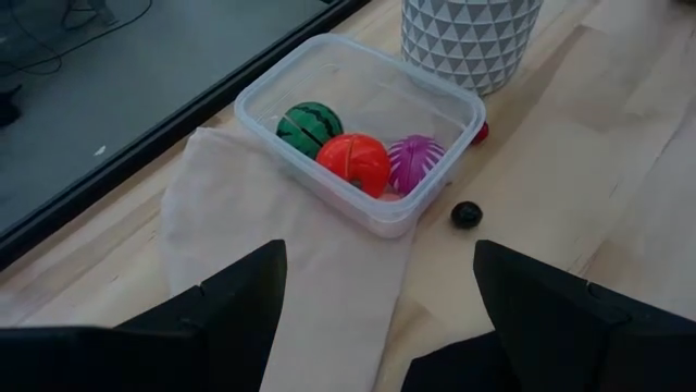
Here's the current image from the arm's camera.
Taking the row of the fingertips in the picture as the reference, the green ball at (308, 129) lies above it.
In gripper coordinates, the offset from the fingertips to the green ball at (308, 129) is 1.8 inches left, 0.4 inches up and 8.0 inches forward.
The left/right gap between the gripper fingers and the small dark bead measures 3.4 inches right.
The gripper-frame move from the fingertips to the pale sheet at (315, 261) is 1.6 inches left, 3.7 inches down and 6.4 inches forward.
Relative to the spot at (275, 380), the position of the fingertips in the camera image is higher.
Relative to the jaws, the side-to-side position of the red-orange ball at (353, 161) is 0.3 inches left.
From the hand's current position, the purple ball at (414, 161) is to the right.
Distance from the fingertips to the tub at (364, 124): 11.0 inches.
